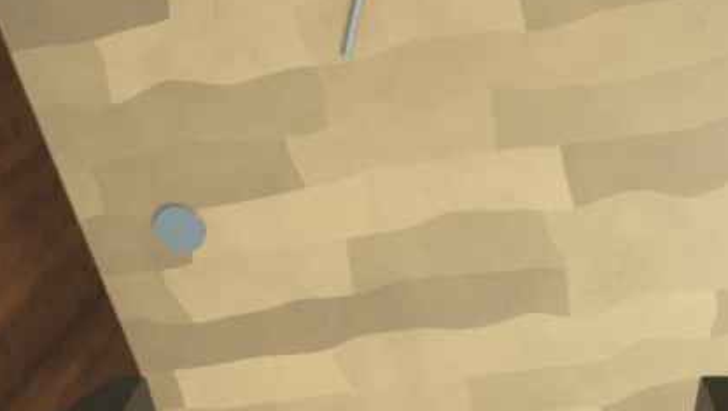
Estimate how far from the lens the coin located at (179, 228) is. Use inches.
Around 17.5 inches.

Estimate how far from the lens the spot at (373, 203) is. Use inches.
Around 16.9 inches.

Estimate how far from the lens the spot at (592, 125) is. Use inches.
Around 15.7 inches.

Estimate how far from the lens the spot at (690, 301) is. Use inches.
Around 16.7 inches.

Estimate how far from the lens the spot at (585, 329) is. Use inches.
Around 17.2 inches.

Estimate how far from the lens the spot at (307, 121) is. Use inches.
Around 16.5 inches.

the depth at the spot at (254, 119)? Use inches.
Around 16.6 inches.

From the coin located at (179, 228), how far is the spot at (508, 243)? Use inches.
Around 6.0 inches.

